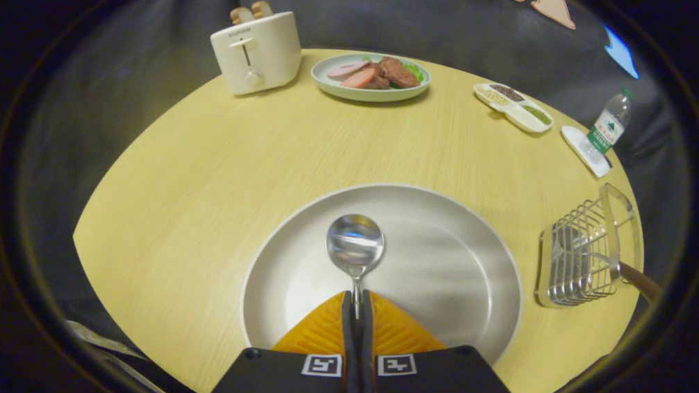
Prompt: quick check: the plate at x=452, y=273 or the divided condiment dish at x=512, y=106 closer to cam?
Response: That would be the plate.

